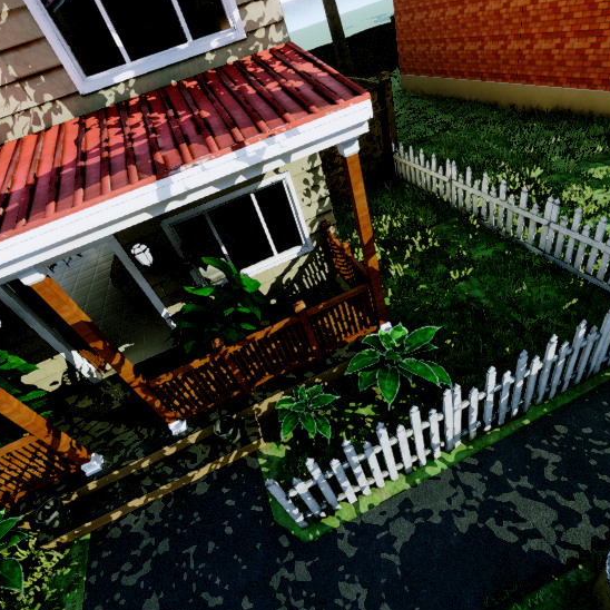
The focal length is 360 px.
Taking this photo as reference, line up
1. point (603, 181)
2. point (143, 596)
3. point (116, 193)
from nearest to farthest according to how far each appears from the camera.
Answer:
point (116, 193)
point (143, 596)
point (603, 181)

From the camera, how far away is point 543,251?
5845mm

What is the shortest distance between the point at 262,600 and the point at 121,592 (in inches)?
66.6

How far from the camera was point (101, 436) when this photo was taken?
17.3 feet

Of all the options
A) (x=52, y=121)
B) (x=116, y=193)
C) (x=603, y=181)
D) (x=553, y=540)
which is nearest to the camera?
(x=116, y=193)

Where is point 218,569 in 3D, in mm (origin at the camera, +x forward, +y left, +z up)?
(3920, 946, -2931)

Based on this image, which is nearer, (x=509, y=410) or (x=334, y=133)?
(x=334, y=133)

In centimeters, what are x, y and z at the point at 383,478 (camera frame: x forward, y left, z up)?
(413, -94, -205)

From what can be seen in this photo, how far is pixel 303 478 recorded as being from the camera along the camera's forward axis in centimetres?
437

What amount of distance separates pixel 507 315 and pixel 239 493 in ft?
15.0

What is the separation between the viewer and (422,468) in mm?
4083

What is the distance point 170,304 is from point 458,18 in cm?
1356

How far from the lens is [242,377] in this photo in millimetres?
4820

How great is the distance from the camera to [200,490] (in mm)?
4643

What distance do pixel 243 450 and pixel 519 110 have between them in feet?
42.1

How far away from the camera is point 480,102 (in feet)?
41.0

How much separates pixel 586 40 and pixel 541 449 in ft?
33.7

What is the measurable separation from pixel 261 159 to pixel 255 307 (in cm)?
186

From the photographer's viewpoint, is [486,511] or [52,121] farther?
[52,121]

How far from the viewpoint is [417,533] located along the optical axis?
3.61 meters

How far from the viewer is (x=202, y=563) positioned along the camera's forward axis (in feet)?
13.1

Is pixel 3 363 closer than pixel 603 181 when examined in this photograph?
Yes

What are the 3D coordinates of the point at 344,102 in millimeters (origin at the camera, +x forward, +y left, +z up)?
(3155, -355, 1766)
